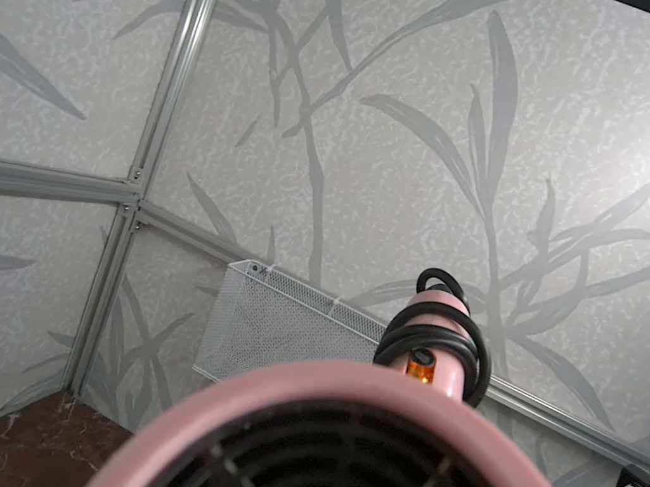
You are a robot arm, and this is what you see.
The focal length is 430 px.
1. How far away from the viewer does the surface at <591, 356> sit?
660mm
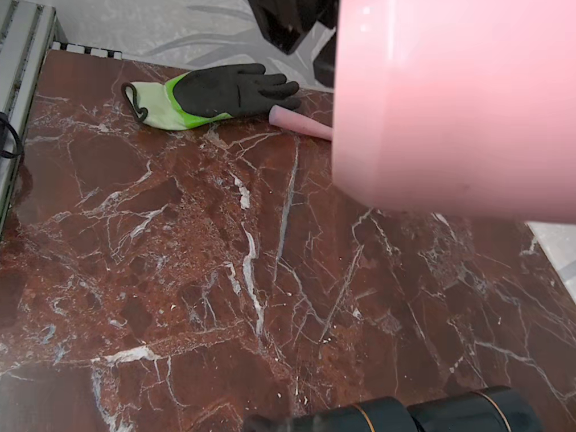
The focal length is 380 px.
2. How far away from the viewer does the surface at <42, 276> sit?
350mm
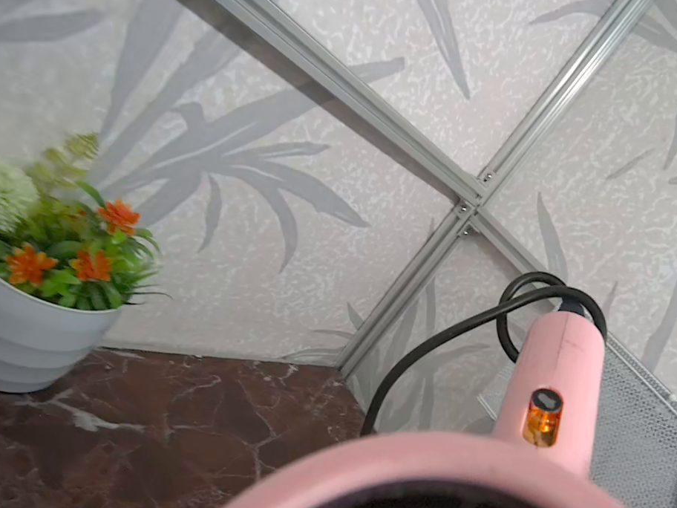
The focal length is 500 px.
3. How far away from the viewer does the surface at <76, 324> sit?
475mm
